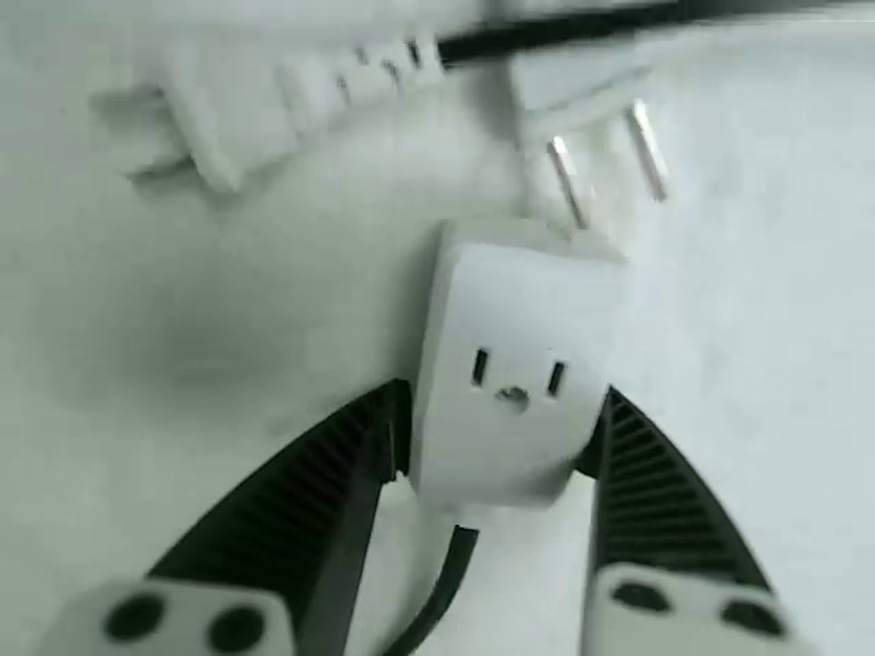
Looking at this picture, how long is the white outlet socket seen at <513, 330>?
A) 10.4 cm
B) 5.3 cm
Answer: B)
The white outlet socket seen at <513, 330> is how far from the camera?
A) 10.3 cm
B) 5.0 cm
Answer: A)
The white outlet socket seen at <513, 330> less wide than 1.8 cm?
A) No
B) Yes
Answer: A)
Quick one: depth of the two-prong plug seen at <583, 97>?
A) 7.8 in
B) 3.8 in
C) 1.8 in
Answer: B)
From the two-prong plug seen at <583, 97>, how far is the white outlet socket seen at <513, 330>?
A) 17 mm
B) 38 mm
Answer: B)
